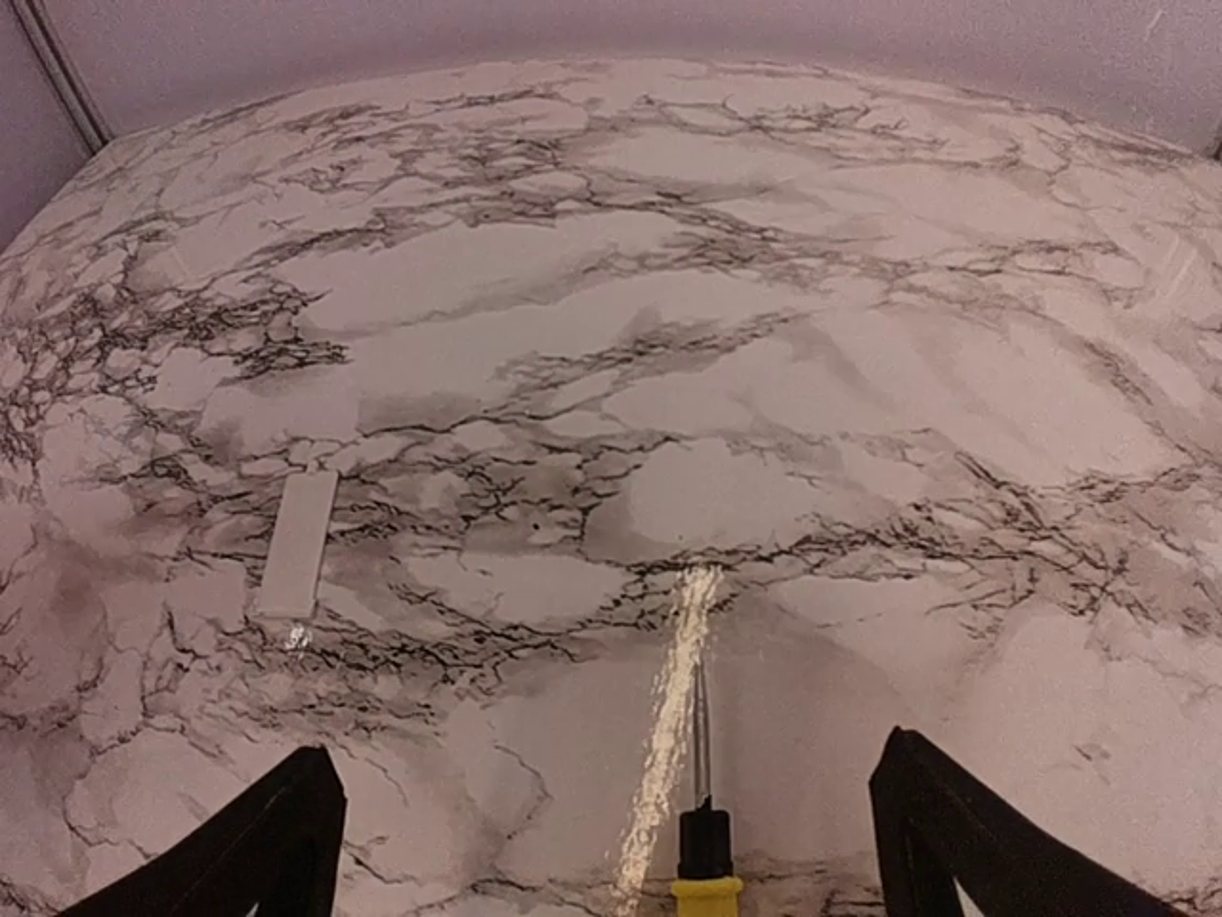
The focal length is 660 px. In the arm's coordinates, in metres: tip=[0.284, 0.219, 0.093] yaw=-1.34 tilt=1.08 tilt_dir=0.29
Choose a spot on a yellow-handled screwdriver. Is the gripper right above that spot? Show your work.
Yellow-handled screwdriver: at (707, 889)
Where the gripper would land: (642, 816)
Offset right in the image ≈ 0.017 m
Offset up in the image ≈ -0.021 m
Image right, in the arm's axes = (cos(yaw), sin(yaw)) = (cos(-1.34), sin(-1.34)) = (0.229, -0.973)
Image up, in the arm's axes = (-sin(yaw), cos(yaw)) = (0.973, 0.229)
Move = offset right × image right + offset up × image up = 0.017 × (0.229, -0.973) + (-0.021) × (0.973, 0.229) = (-0.017, -0.021) m
New position = tip + move = (0.284, 0.219) + (-0.017, -0.021) = (0.267, 0.198) m
Length of the move = √((-0.017)² + (-0.021)²) = 0.027 m
Lined up (within 0.02 m)? 0.027 ≥ 0.02, so no
